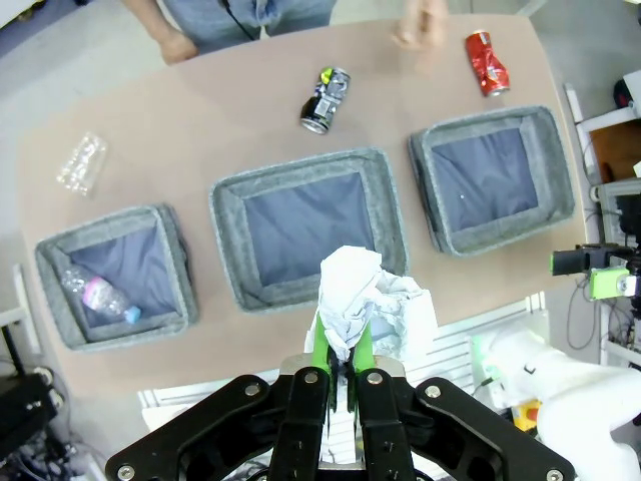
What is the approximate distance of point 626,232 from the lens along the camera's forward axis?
4.521 ft

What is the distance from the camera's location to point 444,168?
2.048 feet

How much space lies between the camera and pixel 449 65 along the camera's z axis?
616 millimetres

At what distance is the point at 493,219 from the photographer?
2.092 feet

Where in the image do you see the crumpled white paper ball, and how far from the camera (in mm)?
(366, 301), 139 mm

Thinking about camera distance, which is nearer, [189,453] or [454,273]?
[189,453]

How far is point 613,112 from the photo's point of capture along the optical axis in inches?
48.41

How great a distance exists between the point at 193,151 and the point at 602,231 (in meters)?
2.011

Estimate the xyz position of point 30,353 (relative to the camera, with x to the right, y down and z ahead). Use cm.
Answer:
(-159.5, 59.0, 145.3)

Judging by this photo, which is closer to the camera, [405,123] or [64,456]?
[405,123]

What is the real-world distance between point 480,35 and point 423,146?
0.280 meters

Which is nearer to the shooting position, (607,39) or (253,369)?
(253,369)

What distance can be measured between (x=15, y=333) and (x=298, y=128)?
77.68 inches

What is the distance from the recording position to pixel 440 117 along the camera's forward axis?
0.624 meters

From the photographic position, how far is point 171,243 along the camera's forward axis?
55.9cm

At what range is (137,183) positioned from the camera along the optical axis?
606 millimetres

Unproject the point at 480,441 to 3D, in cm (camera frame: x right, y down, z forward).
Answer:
(4.1, 5.2, 8.0)

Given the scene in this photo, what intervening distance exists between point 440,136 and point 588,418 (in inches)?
21.96
